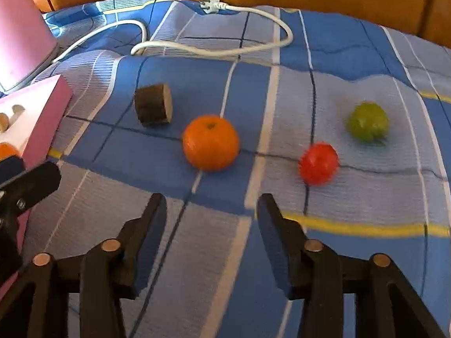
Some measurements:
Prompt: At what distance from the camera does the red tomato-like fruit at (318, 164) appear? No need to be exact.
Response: 14 centimetres

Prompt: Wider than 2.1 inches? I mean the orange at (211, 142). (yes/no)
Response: no

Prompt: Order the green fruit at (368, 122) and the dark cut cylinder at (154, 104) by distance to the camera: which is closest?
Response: the green fruit

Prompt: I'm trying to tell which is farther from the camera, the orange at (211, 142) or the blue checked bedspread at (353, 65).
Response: the blue checked bedspread

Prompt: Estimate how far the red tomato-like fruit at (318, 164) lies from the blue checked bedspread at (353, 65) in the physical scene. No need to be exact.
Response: 15 centimetres

